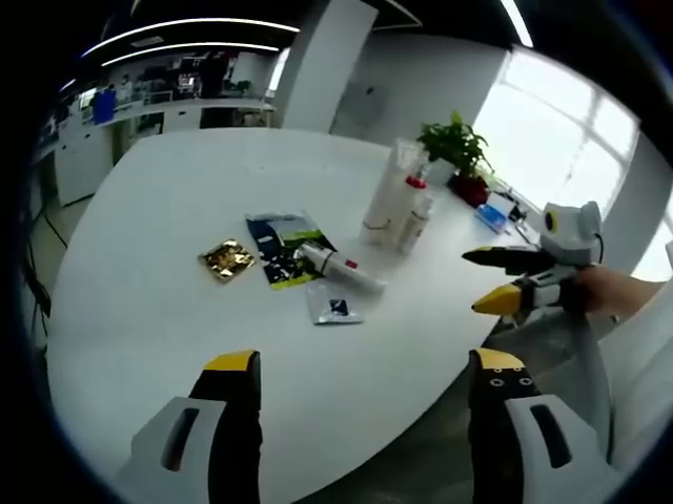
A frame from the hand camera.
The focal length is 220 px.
What's the camera's distance to the red collar @ [416, 183]? Measure in centimetres. Number only.
Answer:
34.6
Please tell me the depth of the small white sachet @ [334, 307] as seen from the camera. Measure in centimetres. Number only.
Answer:
26.2
Please report the distance between the lens and the blue-green packet @ [282, 244]. Measure in centimetres. Number only.
Answer:
31.0
how far between the potted plant @ [459, 146] and the small white sachet @ [334, 307]
Measure in centimetres. Number only.
Answer:
98.9
what is distance between the spot at [319, 122] and the tall white tube @ [384, 194]
Measure in centimetres. Number only.
Answer:
284.1
Compare the depth of the gold sachet @ [228, 259] and the tall white tube @ [384, 194]; which is closer to the camera?
Answer:
gold sachet
